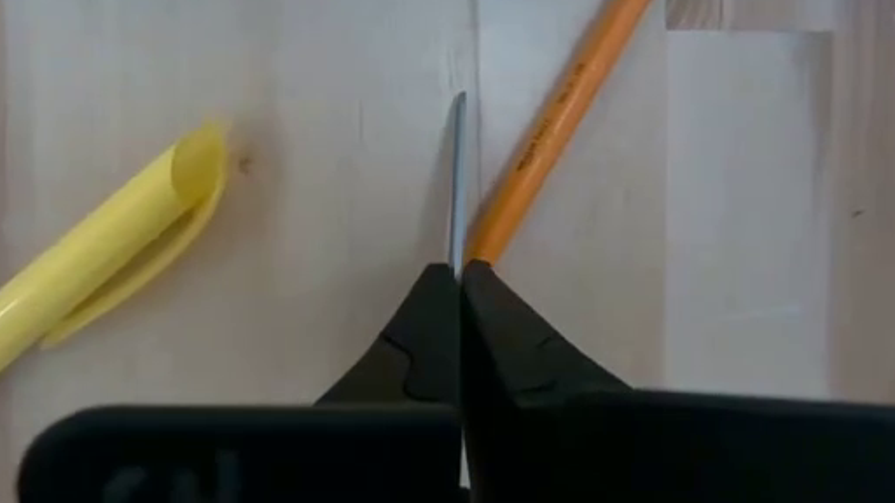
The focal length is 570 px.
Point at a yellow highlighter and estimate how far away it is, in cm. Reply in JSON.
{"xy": [116, 250], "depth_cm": 10.3}
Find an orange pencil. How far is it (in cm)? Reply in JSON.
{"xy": [605, 42], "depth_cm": 12.1}
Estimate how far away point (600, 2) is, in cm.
12.3
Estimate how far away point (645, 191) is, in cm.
12.7
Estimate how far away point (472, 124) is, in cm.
12.0
